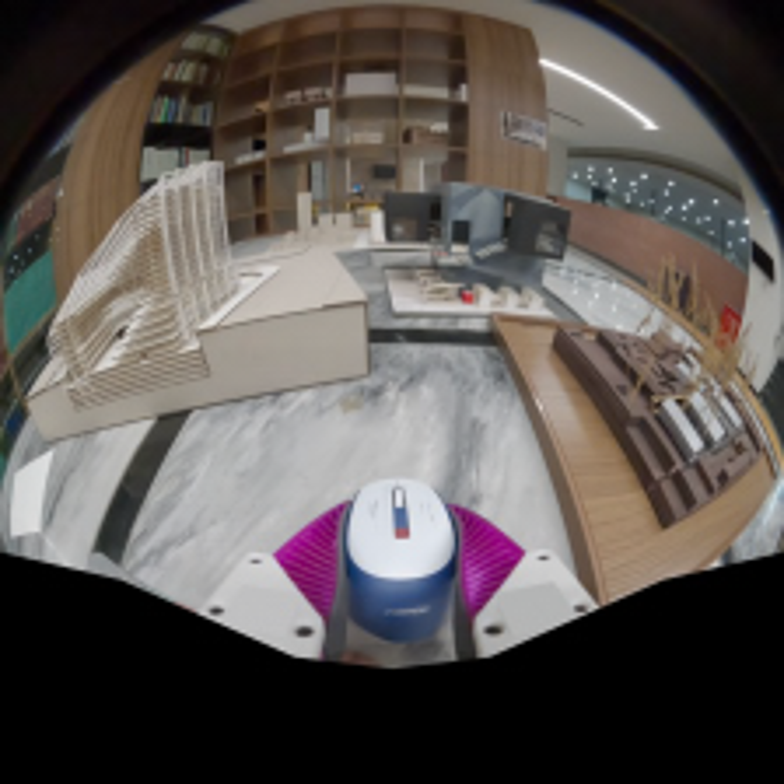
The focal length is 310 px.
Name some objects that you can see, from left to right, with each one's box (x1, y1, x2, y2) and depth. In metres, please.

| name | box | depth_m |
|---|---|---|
| black display panel | [385, 192, 441, 242] | 0.485 |
| white architectural model | [416, 270, 462, 301] | 0.495 |
| black display panel | [504, 196, 570, 259] | 0.380 |

